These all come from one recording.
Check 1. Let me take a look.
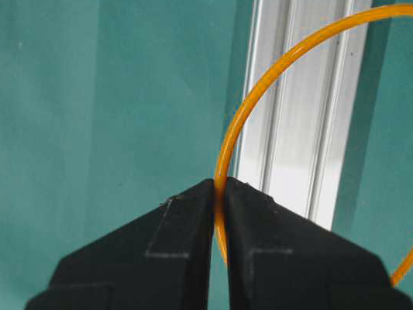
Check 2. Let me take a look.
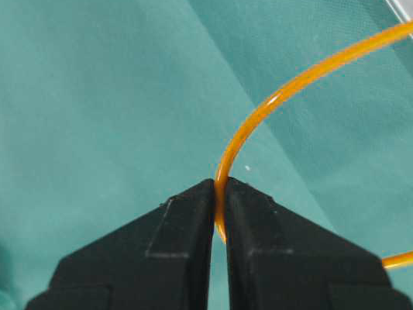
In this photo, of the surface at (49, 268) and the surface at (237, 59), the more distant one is the surface at (49, 268).
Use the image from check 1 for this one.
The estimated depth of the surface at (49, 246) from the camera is 33.8 centimeters.
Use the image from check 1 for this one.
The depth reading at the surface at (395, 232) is 34.0 centimeters.
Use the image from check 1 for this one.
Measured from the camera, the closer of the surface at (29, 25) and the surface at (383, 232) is the surface at (29, 25).
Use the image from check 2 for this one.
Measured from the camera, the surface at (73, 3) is 31.1 centimeters away.
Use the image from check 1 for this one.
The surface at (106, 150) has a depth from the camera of 31.8 centimeters.
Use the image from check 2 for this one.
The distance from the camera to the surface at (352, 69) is 26.4 centimeters.
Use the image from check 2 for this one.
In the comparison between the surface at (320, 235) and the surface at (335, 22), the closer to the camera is the surface at (320, 235).
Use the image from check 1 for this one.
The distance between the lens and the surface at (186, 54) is 30.2 centimeters.
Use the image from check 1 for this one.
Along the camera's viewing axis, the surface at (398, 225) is 33.8 centimeters out.
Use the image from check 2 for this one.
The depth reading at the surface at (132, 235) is 9.4 centimeters.
